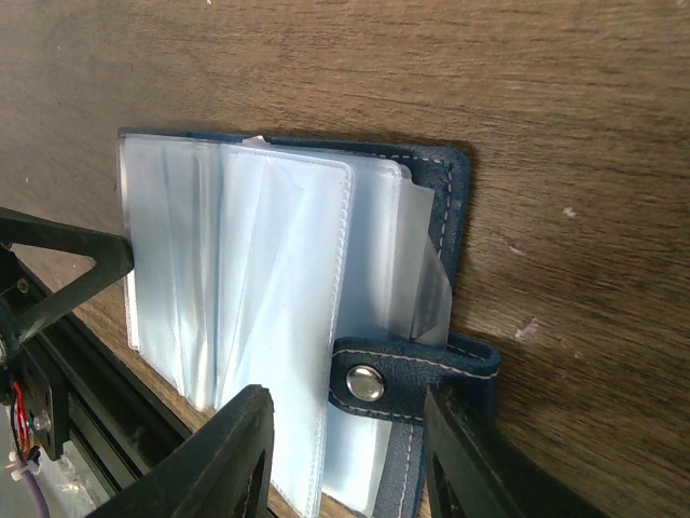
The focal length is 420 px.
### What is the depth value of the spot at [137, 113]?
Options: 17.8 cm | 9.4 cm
17.8 cm

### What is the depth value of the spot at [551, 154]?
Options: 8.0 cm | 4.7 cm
8.0 cm

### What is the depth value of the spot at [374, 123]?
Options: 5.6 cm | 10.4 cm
10.4 cm

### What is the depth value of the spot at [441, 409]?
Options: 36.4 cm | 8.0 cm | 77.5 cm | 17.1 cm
8.0 cm

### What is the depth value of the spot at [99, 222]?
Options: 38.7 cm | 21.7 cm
21.7 cm

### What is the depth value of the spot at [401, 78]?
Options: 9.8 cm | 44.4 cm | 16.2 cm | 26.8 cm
9.8 cm

